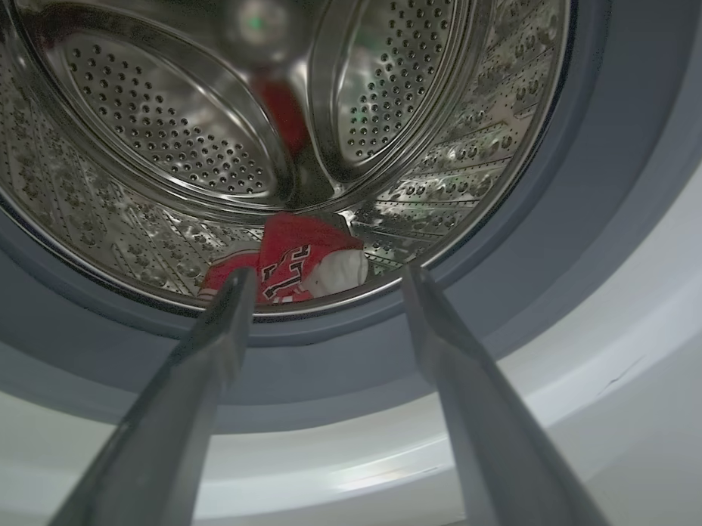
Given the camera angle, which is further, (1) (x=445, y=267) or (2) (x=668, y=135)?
(1) (x=445, y=267)

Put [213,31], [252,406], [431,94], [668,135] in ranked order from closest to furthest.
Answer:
[668,135]
[252,406]
[213,31]
[431,94]

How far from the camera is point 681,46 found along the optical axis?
0.417ft

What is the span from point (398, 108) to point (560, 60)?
0.37 meters

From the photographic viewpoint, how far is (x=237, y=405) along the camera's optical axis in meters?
0.22

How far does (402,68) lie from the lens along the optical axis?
0.50m

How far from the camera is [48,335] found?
181 millimetres

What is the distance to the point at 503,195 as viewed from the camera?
0.24 m

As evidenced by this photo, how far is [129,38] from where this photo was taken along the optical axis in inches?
15.45

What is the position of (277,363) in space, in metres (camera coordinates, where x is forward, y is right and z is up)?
(0.249, -0.049, -0.067)

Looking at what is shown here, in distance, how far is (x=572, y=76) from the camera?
0.18 m

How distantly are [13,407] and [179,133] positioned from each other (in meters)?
0.37

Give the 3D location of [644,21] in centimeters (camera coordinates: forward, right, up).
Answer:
(13.6, 11.0, 9.0)

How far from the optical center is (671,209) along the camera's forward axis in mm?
180

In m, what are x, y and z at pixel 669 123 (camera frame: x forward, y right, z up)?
(0.144, 0.124, 0.054)

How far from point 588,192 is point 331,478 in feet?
0.86

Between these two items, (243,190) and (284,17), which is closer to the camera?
(284,17)

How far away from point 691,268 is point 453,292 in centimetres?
13.0

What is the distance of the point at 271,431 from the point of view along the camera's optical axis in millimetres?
240

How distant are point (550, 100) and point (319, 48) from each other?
0.34 metres

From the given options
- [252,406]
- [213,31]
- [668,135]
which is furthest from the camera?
[213,31]

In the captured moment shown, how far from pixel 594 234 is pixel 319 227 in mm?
368

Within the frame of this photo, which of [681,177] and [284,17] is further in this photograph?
[284,17]
